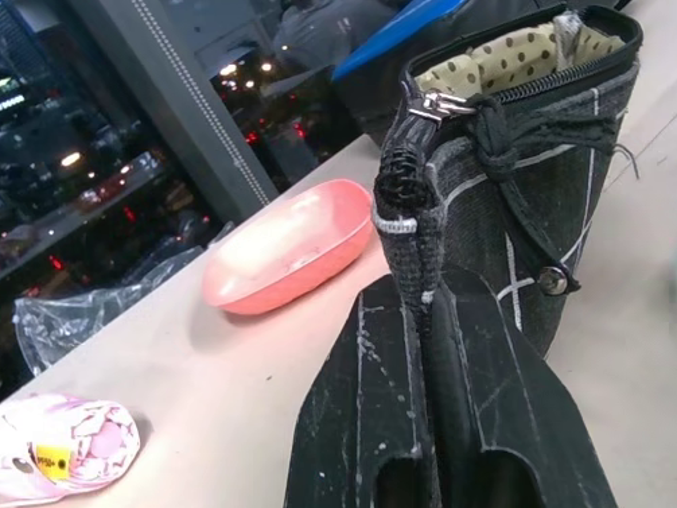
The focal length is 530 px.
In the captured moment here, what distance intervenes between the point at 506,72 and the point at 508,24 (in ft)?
0.06

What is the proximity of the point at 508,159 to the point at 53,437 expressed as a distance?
27.9 cm

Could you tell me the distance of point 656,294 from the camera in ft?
0.76

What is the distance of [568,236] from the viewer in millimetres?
166

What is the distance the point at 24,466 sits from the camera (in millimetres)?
292

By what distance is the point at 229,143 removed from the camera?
2.745 ft

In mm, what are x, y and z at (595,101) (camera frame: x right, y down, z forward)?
(74, -44, 150)

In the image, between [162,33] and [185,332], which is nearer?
[185,332]

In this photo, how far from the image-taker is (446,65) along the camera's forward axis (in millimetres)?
189

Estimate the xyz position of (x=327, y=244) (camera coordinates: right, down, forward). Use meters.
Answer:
(-0.009, -0.008, 0.471)

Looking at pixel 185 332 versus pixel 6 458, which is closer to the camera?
pixel 6 458

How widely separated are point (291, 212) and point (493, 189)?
1.230 feet

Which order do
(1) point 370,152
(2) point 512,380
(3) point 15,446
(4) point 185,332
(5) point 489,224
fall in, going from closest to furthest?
1. (2) point 512,380
2. (5) point 489,224
3. (3) point 15,446
4. (4) point 185,332
5. (1) point 370,152

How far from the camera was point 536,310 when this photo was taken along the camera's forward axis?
6.55 inches

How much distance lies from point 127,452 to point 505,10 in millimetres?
420

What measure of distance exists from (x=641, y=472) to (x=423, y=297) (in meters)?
0.14

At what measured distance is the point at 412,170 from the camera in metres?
0.08

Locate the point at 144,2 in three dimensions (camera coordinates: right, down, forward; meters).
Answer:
(-0.247, -0.322, 0.693)

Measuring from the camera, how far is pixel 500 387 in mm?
62

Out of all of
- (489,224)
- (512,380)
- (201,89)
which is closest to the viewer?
(512,380)

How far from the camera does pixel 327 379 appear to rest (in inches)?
2.67

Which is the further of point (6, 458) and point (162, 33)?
point (162, 33)

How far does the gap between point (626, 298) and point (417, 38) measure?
27.9 centimetres
